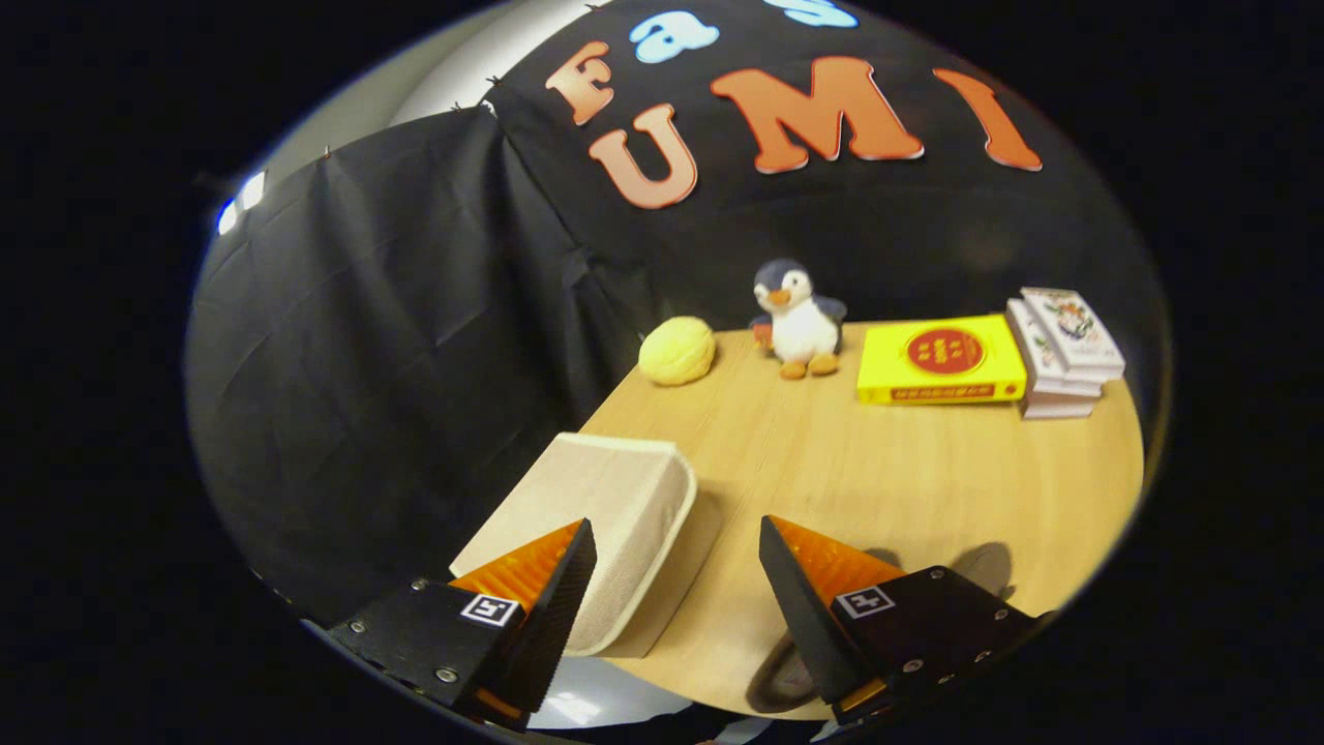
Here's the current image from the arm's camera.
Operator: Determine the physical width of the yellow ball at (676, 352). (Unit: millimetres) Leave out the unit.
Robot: 168
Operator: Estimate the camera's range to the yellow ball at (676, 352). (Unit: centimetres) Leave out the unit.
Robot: 71.0
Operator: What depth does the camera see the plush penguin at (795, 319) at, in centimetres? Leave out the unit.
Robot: 58.2
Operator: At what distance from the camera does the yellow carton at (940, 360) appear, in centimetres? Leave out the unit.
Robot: 38.9
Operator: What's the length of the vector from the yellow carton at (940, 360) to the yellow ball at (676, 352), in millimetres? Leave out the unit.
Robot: 506
